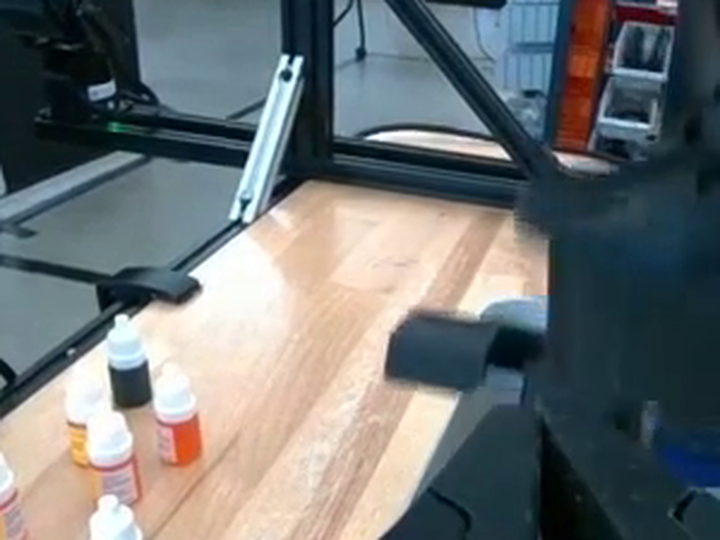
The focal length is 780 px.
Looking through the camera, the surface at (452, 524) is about 0.066 meters away.
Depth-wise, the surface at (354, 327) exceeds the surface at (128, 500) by 0.138 meters.
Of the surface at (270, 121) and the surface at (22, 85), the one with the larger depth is the surface at (22, 85).
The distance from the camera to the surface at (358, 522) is 0.334 meters.
